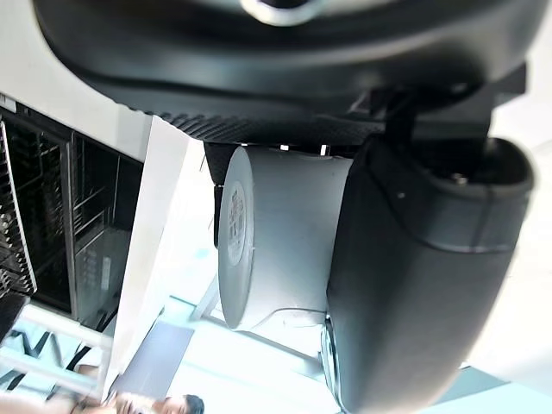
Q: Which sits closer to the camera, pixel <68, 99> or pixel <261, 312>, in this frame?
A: Pixel <261, 312>
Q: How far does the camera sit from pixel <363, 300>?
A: 2.3 inches
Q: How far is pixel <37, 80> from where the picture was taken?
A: 10.8 inches
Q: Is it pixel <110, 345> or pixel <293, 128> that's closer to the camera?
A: Pixel <293, 128>
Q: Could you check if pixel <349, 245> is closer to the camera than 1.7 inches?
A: No
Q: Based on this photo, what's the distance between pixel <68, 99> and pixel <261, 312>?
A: 14.0 inches
